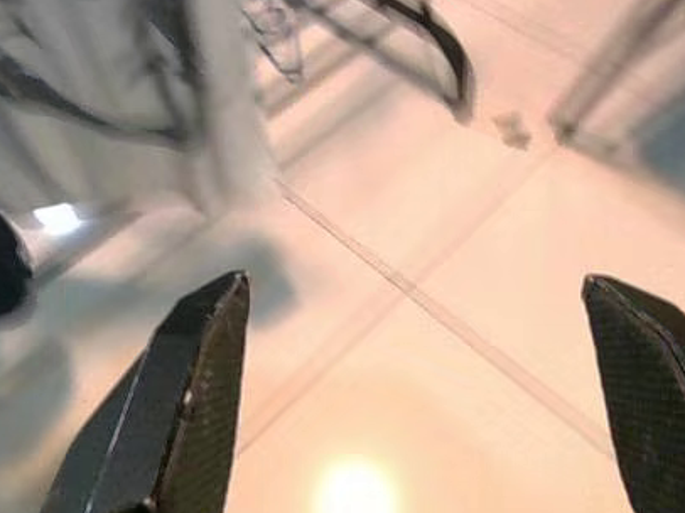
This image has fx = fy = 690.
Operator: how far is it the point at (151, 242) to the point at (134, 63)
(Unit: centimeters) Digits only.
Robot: 39.2
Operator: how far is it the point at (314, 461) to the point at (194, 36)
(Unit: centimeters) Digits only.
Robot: 48.7
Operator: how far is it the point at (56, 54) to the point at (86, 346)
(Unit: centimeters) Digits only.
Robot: 42.3
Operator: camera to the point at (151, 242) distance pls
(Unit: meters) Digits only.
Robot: 0.965
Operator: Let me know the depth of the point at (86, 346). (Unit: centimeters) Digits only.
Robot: 89.5
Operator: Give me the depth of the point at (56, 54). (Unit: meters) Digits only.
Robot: 0.589
